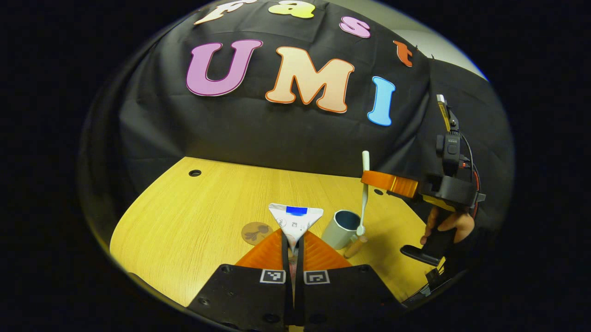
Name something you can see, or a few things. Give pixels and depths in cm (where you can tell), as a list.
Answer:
- coaster (256,232): 33.7 cm
- table (194,216): 31.8 cm
- cup (342,228): 27.7 cm
- toothbrush (364,194)
- toothpaste (295,219): 13.4 cm

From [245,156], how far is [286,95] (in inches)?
13.48

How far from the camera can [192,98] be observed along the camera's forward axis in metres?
0.43

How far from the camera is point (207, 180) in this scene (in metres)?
0.48

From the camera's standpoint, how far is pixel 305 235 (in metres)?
0.12

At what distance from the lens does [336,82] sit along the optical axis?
0.49 m

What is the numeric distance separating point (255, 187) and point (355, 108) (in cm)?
56.5

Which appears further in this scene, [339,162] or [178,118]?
[339,162]

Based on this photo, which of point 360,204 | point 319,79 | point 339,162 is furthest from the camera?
point 339,162

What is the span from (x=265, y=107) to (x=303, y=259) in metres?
0.57

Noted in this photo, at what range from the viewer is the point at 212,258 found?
0.738ft

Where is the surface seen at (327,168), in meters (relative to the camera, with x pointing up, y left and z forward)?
(0.003, -0.158, 0.718)

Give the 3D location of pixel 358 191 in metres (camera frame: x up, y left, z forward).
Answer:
(-0.123, -0.307, 0.658)

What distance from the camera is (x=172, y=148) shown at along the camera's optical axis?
52.1 centimetres

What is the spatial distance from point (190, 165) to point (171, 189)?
203 mm

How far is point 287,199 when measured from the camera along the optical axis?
50.0 cm

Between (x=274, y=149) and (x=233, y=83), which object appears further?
(x=274, y=149)

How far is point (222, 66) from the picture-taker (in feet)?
1.26
